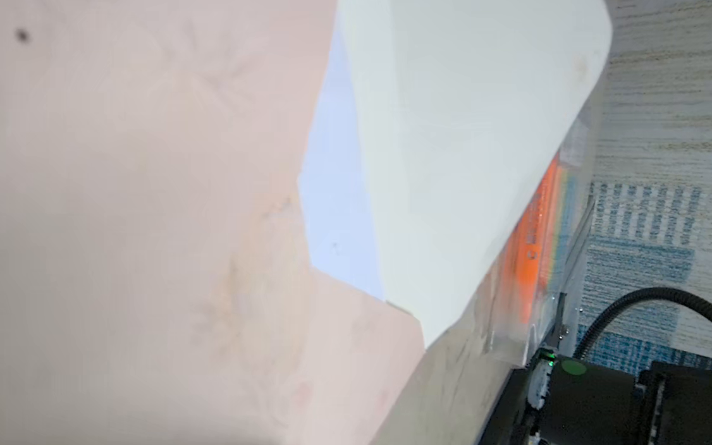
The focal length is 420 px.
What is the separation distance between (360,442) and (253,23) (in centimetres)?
11.0

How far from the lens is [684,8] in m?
0.49

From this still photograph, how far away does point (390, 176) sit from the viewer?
0.342 ft

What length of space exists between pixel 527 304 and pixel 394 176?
7.38 inches

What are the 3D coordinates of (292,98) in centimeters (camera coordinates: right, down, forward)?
(-1.2, -2.0, 7.4)

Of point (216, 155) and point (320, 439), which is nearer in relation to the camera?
point (216, 155)

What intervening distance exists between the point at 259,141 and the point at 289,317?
35 mm

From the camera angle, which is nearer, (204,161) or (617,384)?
(204,161)

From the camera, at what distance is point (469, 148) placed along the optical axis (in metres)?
0.14

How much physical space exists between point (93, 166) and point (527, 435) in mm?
325

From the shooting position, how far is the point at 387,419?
0.459 ft

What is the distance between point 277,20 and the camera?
0.225 ft

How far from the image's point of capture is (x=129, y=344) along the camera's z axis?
0.06 meters

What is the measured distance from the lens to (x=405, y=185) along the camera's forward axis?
11.1 cm

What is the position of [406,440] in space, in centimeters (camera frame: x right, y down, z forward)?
(1.8, 7.7, 16.0)

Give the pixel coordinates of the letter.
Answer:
(337,198)

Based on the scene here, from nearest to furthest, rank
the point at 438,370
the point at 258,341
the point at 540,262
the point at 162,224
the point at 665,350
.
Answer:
the point at 162,224 < the point at 258,341 < the point at 438,370 < the point at 540,262 < the point at 665,350

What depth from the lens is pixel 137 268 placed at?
0.06 m
